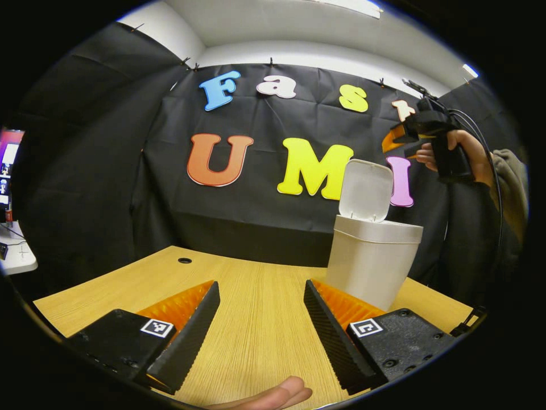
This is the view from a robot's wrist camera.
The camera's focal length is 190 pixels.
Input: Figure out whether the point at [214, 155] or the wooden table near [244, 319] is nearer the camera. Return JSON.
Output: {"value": "wooden table near [244, 319]"}
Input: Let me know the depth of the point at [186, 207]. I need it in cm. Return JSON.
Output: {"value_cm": 76.6}
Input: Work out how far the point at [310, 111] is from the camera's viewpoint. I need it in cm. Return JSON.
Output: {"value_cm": 86.4}
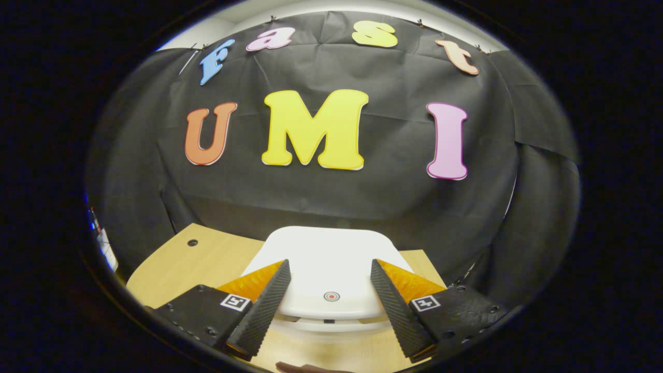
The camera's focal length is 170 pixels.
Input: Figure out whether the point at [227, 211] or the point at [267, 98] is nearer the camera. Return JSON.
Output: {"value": "point at [267, 98]"}
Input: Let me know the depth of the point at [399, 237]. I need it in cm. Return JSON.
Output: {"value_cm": 57.7}
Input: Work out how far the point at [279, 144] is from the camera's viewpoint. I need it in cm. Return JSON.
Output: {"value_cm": 51.5}
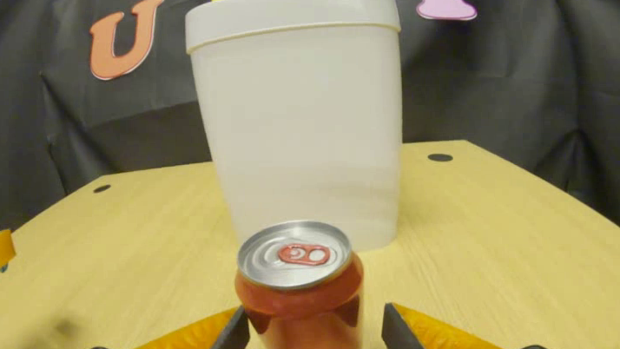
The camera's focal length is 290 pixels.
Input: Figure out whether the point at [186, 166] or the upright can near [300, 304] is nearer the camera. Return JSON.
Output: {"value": "upright can near [300, 304]"}
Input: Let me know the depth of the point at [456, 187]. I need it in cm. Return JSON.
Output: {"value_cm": 39.8}
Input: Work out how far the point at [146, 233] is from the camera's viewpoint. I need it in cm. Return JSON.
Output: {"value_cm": 36.5}
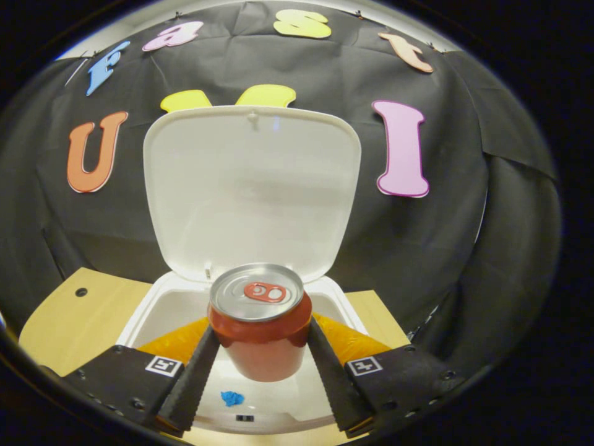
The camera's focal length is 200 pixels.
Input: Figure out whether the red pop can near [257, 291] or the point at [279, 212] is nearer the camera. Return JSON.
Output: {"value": "red pop can near [257, 291]"}
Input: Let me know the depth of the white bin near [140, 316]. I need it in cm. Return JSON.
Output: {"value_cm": 11.9}
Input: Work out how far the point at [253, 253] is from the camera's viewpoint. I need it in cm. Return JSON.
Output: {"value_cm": 18.9}
